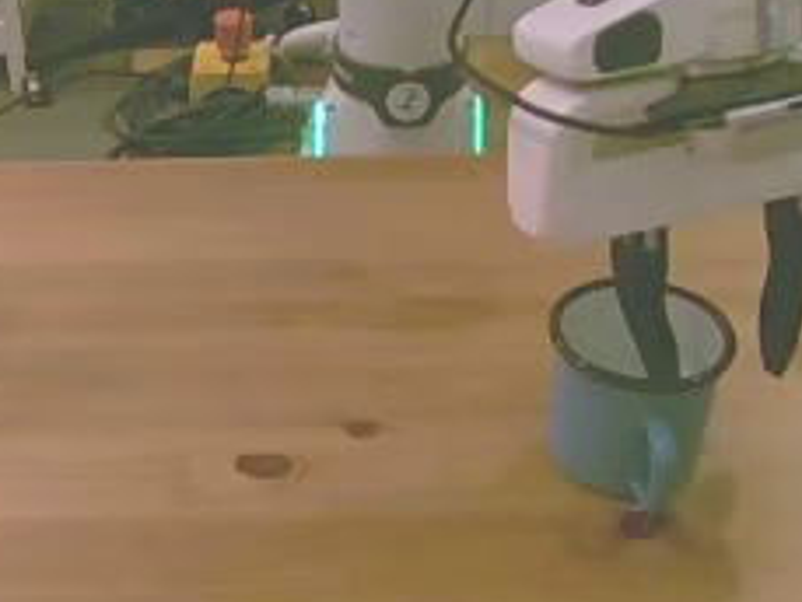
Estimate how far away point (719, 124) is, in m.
0.639
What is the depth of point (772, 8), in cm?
59.8
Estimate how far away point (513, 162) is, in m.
0.647
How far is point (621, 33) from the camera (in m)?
0.599
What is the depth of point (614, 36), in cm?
59.8
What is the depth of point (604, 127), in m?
0.628
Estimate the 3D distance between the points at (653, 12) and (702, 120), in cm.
6.8
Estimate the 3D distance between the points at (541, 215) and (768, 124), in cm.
11.7
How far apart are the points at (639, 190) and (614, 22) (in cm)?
8.4
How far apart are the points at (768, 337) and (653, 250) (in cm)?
9.4
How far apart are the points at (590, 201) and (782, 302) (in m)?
0.126
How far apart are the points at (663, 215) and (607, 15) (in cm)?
10.3
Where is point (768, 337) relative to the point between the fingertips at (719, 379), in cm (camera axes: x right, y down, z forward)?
2.5, -2.1, 0.1
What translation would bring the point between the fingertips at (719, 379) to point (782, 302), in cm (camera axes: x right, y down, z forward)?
2.4, -3.9, -1.8
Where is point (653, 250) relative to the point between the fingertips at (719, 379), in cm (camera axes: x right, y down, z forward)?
-4.7, -6.5, -4.1
